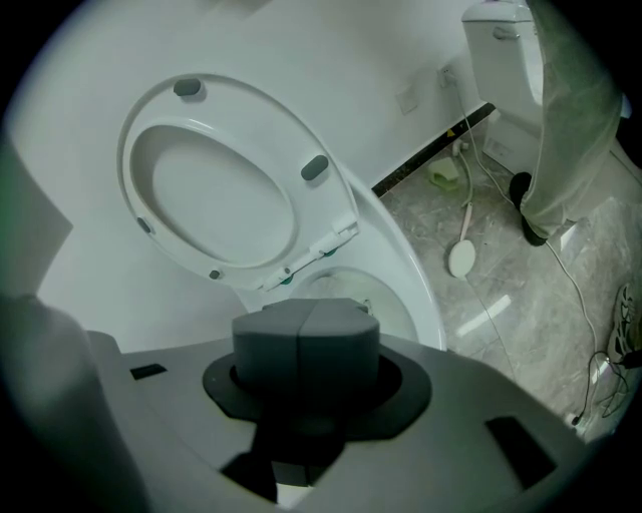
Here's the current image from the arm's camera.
In camera coordinates, the bowl at x=401, y=300 has a depth of 22.3 centimeters.
The picture puts the spot at pixel x=243, y=281 at a depth of 36.0 centimeters.
The spot at pixel x=324, y=155 is at a depth of 17.2 centimeters.
From where the picture was taken, the spot at pixel x=328, y=172 is about 19.3 centimeters away.
The range from the camera to the spot at pixel x=389, y=288 is 24.2 centimeters.
